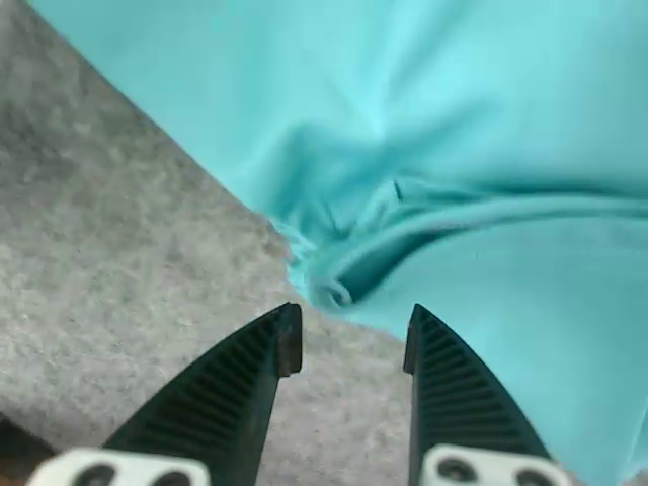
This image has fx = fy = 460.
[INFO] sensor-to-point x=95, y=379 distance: 20.0 centimetres
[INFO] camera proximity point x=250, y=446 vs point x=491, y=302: point x=250, y=446
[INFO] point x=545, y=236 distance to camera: 14.9 centimetres
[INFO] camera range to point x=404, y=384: 19.1 centimetres
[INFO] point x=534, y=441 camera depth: 8.1 centimetres
